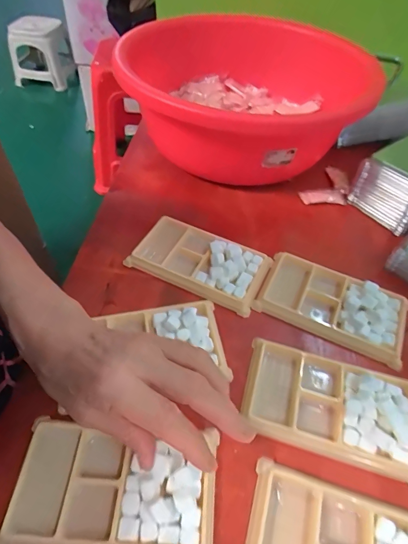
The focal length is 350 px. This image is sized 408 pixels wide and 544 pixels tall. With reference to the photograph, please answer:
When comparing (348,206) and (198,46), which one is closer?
(348,206)

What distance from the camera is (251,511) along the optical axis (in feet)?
0.785

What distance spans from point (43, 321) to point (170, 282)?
138 mm

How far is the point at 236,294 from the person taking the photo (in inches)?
13.41

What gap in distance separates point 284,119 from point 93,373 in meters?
0.264

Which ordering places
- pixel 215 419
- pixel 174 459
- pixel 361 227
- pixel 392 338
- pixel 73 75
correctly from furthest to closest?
pixel 73 75
pixel 361 227
pixel 392 338
pixel 174 459
pixel 215 419

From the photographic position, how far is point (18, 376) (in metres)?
0.319

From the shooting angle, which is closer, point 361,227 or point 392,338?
point 392,338

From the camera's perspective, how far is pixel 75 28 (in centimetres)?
143.8

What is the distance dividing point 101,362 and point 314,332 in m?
0.200

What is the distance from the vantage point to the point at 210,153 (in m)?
0.402

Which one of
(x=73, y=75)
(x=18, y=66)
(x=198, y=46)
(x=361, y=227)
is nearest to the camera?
(x=361, y=227)

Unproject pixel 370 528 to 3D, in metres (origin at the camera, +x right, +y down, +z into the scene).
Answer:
(0.107, 0.166, 0.232)

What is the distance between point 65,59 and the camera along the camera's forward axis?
218.9cm

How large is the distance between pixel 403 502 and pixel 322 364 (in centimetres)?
10.4

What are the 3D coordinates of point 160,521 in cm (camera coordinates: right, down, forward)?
(-2.7, 15.5, 22.1)

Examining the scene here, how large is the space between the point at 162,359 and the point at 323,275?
209 mm

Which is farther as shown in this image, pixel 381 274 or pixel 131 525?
pixel 381 274

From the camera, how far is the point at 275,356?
310mm

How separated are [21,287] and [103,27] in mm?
1517

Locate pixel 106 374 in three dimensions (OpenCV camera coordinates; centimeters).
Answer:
(-5.6, 5.9, 20.5)

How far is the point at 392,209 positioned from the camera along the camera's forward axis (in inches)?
15.43

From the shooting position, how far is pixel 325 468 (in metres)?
0.261
